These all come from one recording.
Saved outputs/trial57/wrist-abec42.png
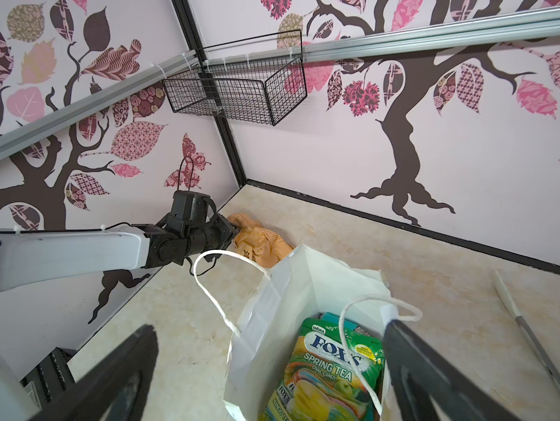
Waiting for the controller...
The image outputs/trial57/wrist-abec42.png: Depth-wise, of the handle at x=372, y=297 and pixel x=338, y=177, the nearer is the handle at x=372, y=297.
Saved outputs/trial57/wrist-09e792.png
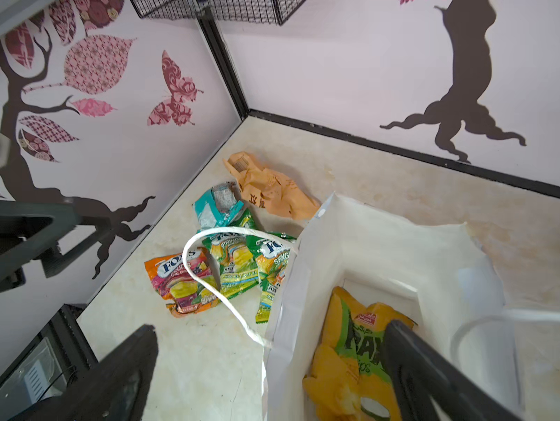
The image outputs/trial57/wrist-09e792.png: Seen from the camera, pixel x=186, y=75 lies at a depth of 622 mm.
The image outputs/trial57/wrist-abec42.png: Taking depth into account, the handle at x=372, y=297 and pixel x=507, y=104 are 412 mm apart.
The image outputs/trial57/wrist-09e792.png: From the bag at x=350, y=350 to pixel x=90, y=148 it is 643 mm.
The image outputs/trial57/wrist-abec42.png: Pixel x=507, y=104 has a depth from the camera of 426 mm.
